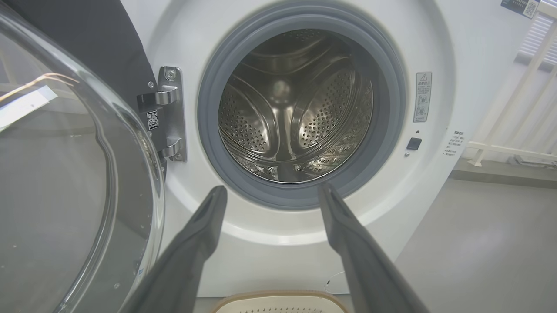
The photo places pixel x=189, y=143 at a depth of 335mm.
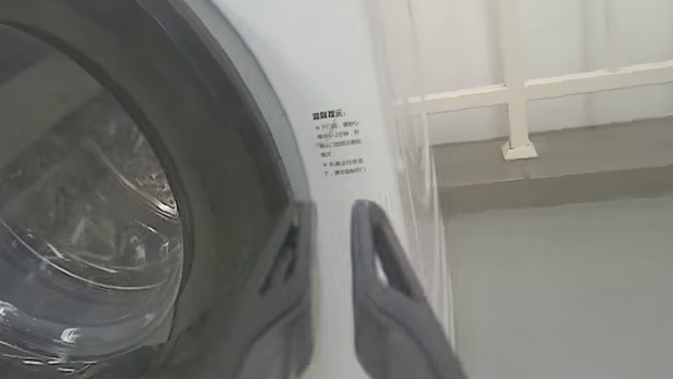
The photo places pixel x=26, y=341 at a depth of 484mm.
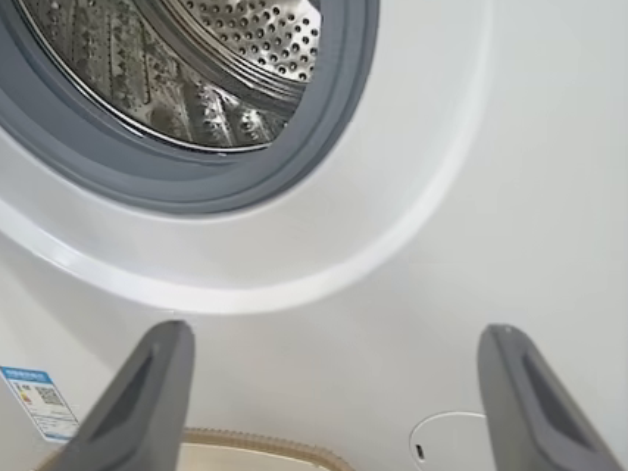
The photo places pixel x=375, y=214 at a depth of 472mm.
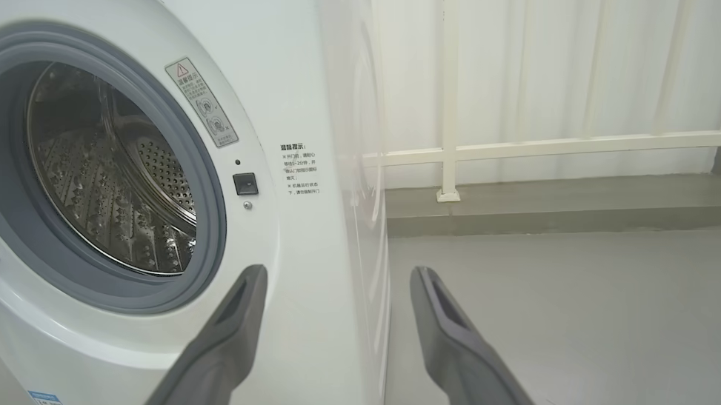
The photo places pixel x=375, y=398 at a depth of 470mm.
